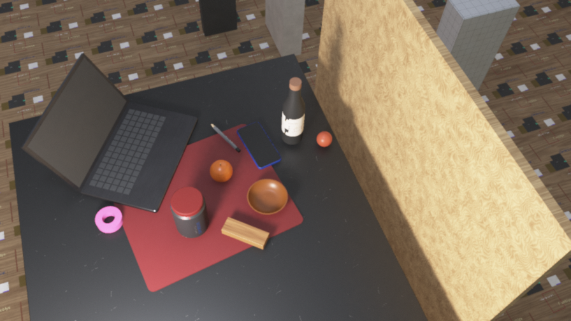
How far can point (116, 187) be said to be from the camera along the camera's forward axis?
1.422 metres

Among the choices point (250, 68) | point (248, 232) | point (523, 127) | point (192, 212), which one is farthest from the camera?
point (523, 127)

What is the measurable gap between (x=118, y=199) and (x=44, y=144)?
0.725ft

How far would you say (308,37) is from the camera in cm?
288.8

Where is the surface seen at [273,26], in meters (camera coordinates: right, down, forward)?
(-0.064, -0.689, 2.795)

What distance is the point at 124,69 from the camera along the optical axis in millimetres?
2727

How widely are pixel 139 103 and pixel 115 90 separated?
0.276 feet

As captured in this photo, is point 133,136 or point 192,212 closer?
point 192,212

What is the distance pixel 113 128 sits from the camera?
1524mm

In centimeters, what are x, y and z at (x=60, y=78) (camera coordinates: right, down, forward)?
(-111.1, -40.7, 268.5)

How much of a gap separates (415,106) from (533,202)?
15.36 inches

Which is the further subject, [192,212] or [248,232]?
[248,232]

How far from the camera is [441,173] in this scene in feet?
3.953

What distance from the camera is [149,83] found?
2684 millimetres

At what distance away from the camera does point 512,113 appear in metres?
2.648

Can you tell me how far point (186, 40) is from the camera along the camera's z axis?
9.354 ft

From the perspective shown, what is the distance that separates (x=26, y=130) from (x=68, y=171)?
0.842 feet
